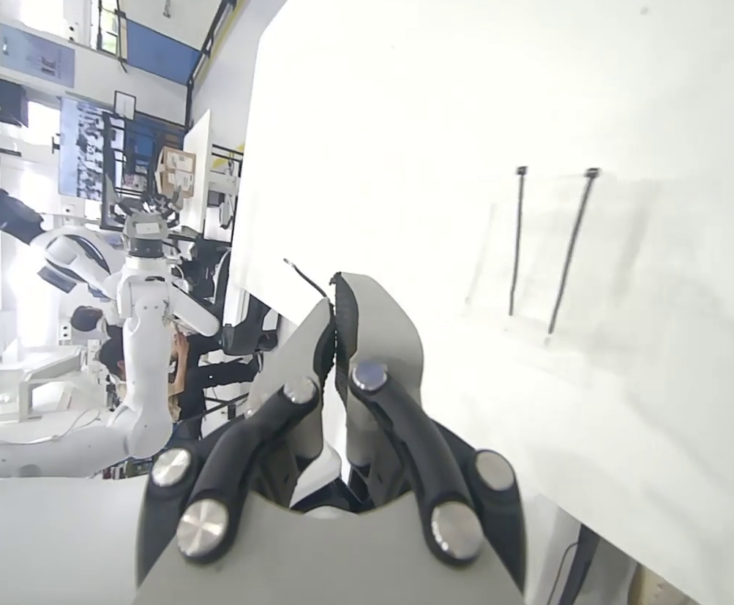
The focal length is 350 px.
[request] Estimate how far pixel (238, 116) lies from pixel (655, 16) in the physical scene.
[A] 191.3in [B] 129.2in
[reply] [B] 129.2in
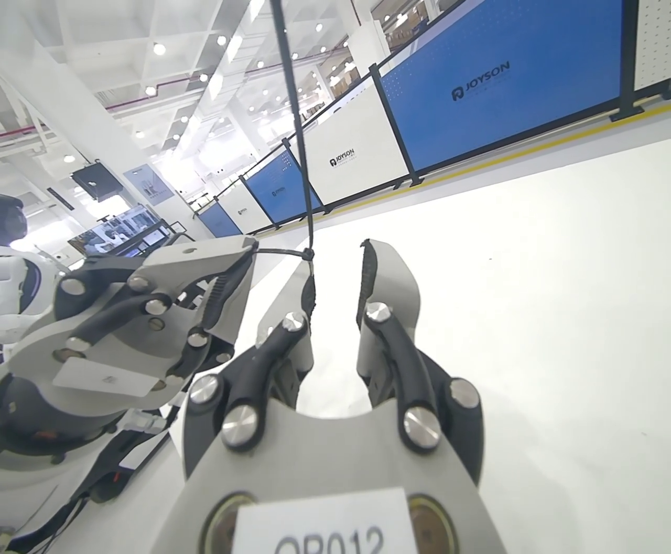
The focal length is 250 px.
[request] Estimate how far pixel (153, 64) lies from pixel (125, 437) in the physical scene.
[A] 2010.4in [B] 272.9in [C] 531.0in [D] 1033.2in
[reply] [B] 272.9in
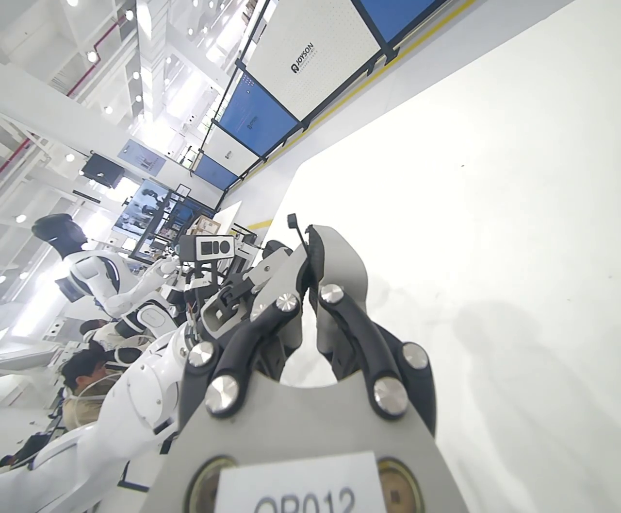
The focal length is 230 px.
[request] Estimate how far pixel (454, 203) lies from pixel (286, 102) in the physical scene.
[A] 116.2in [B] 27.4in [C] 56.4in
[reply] [A] 116.2in
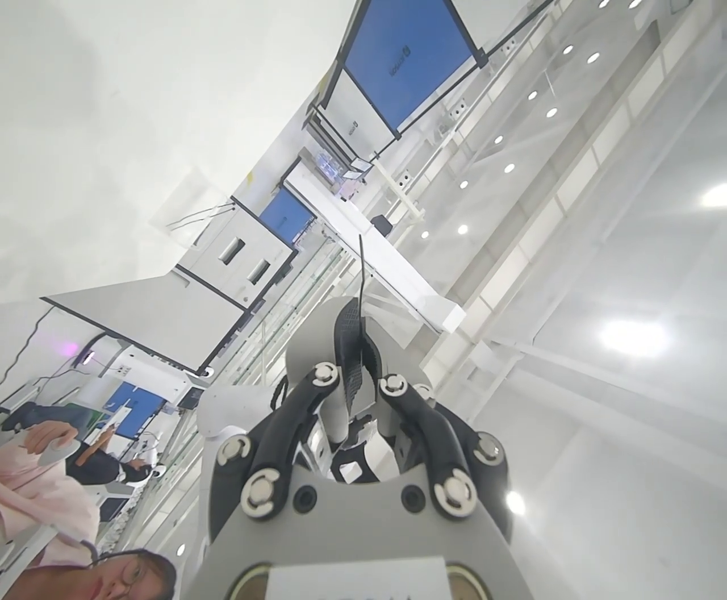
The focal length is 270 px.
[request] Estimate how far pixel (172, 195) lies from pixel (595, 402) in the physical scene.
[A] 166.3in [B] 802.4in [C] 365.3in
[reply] [A] 166.3in
